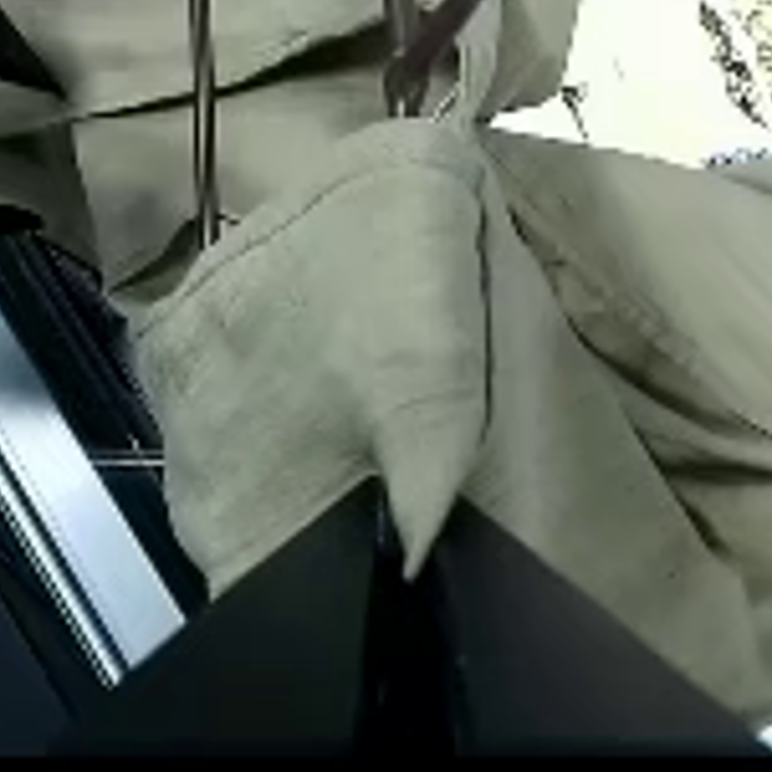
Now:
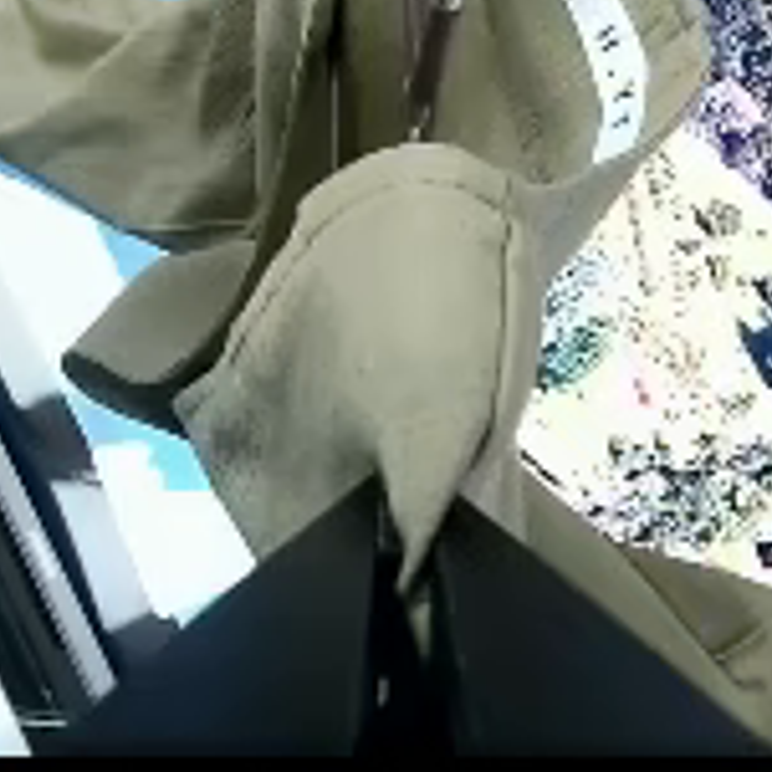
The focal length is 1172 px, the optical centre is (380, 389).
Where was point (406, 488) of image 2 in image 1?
moved
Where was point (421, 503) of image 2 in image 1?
moved
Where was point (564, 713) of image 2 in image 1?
on the gripper
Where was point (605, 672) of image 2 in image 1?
on the gripper
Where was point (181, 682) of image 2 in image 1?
on the gripper
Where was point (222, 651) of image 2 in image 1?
on the gripper
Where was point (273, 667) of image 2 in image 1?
on the gripper
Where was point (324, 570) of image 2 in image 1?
on the gripper
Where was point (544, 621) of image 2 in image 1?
on the gripper
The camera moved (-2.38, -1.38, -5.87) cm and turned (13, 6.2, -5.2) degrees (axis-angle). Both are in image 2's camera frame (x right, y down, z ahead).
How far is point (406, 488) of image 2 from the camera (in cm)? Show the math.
In image 1: it moved, so can't triangulate
Depth by eye ≈ 13.8 cm
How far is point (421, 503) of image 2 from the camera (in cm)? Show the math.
In image 1: it moved, so can't triangulate
Depth by eye ≈ 13.7 cm
